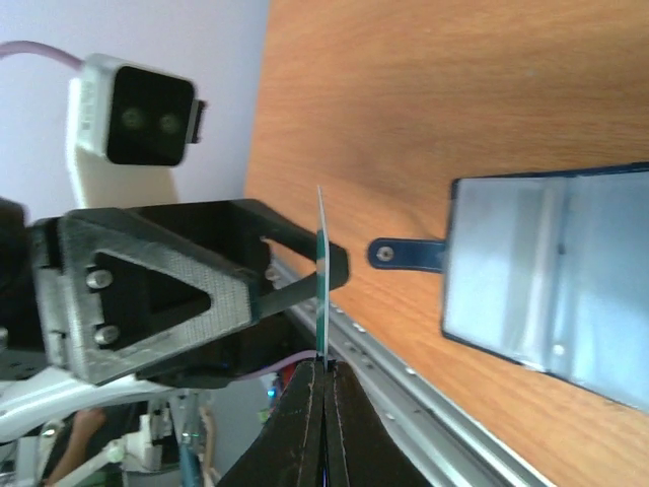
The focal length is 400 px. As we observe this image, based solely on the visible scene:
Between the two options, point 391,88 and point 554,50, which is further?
point 391,88

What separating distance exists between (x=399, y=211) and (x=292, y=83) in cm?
26.6

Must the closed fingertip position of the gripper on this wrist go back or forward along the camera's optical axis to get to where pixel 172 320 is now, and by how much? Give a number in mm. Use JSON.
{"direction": "forward", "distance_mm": 73}

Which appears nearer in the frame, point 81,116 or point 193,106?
point 81,116

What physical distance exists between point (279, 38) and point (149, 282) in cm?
46.6

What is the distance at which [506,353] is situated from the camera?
212 millimetres

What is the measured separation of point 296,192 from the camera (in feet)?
1.53

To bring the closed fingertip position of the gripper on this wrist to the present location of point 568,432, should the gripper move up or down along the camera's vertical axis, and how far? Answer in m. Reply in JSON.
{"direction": "down", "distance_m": 0.059}

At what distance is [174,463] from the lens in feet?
3.96

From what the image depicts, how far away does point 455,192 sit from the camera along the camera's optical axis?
0.25 m

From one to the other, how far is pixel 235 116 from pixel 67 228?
0.56 meters

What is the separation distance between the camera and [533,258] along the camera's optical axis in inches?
7.89

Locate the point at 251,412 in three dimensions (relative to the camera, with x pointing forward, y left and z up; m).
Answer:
(0.547, 0.096, -0.237)

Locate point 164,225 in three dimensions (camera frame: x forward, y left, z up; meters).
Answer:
(0.182, 0.072, 0.007)

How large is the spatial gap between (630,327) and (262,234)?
167 millimetres

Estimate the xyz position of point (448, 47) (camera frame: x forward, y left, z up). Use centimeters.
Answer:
(26.8, -8.6, 13.1)

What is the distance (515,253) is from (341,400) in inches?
6.67

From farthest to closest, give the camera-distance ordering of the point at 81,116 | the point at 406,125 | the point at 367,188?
the point at 367,188, the point at 406,125, the point at 81,116

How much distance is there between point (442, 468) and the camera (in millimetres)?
258

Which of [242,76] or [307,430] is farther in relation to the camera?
[242,76]

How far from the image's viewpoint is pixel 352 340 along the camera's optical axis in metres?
0.38

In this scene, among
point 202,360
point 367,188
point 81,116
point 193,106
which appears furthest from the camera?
point 202,360

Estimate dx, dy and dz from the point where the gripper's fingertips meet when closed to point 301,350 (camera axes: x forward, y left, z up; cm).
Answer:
(32.3, 2.1, -8.1)

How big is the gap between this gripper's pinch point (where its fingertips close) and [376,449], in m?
0.04

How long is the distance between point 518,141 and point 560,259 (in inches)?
2.80

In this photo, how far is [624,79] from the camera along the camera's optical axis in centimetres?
17.7

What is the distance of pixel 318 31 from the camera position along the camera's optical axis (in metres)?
0.43
